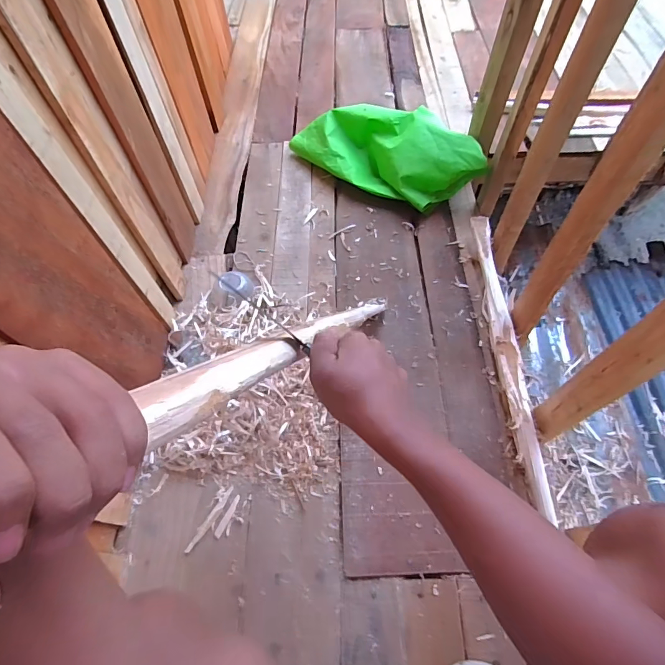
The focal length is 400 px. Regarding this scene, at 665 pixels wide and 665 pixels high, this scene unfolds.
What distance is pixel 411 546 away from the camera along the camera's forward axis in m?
0.629

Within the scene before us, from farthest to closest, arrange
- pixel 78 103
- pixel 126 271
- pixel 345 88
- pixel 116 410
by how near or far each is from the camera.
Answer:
1. pixel 345 88
2. pixel 126 271
3. pixel 78 103
4. pixel 116 410

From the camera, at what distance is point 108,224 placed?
632 mm

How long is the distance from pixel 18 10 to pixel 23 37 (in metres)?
0.026

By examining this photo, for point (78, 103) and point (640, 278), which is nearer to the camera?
point (78, 103)

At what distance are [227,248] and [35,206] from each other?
0.516 meters

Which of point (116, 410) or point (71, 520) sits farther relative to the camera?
point (116, 410)

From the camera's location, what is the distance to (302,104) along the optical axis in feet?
4.189

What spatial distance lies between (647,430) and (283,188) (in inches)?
50.14

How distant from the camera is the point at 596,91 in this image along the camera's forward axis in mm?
1275

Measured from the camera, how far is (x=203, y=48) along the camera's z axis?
1078 millimetres

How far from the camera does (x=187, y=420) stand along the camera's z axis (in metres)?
0.226

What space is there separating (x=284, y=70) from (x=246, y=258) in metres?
0.837

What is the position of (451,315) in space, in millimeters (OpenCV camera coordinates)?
(252, -36, 846)

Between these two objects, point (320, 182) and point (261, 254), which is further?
point (320, 182)

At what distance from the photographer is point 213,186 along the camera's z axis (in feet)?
3.558

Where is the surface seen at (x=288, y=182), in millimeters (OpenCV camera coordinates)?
(-119, -406, 1086)

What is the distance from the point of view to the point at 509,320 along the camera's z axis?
0.796 meters

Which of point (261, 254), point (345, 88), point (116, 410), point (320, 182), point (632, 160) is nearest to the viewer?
point (116, 410)

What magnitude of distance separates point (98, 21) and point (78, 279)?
41.5cm

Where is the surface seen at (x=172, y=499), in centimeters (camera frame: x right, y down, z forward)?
(-26.5, 27.8, 66.5)

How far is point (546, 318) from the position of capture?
1.298 m

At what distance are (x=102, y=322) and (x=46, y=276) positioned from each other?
0.440 feet
